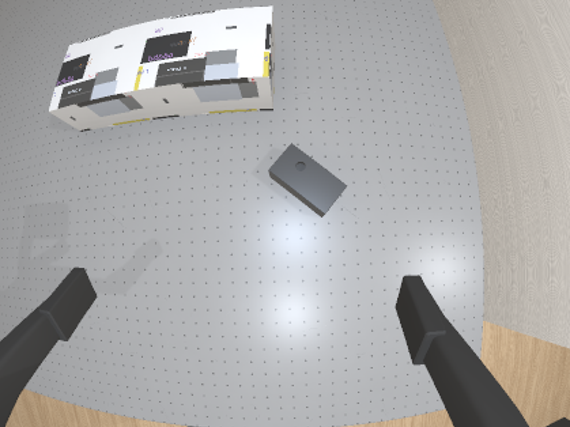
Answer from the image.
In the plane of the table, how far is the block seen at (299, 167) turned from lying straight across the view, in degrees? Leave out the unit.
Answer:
39
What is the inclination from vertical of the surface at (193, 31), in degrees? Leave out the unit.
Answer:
90
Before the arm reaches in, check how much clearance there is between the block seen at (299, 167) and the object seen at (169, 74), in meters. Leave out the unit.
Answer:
0.054
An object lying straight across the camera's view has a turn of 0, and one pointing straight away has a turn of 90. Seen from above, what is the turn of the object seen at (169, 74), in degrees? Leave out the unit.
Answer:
0
